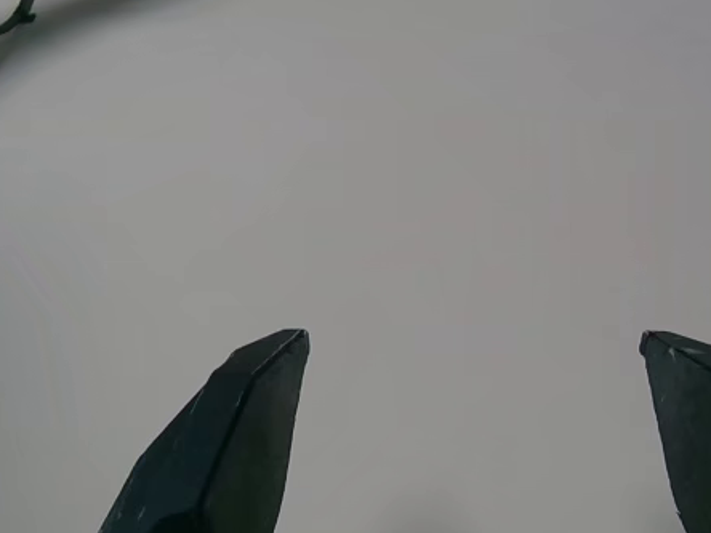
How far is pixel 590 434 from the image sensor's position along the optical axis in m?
0.194

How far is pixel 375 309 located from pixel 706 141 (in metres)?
0.199

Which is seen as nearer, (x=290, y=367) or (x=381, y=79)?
(x=290, y=367)

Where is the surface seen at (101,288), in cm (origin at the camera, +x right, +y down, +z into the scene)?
(-9.8, 0.9, 25.3)

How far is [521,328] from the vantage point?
22.5cm

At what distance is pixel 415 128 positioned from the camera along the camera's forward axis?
0.317m

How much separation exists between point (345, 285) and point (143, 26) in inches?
10.71

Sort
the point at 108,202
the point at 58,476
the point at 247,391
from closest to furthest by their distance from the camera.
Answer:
1. the point at 247,391
2. the point at 58,476
3. the point at 108,202

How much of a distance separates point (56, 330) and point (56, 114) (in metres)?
0.159

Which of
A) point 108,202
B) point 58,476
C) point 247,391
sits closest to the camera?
point 247,391

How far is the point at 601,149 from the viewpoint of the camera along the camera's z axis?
0.990ft

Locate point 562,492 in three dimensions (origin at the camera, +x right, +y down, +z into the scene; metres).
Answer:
(0.062, 0.068, 0.181)

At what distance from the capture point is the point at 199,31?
41.4cm

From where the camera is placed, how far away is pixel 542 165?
29.2 cm

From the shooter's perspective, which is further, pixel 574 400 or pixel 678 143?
pixel 678 143

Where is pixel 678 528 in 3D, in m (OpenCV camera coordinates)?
(0.093, 0.076, 0.171)

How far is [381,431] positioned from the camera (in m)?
0.200

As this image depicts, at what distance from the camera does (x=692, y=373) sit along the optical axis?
0.325ft

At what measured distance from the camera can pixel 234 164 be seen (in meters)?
0.309

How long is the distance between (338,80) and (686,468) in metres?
0.299

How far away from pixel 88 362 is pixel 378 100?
19.6 centimetres

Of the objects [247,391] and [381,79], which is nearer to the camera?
[247,391]

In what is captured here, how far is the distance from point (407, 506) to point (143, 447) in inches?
3.36
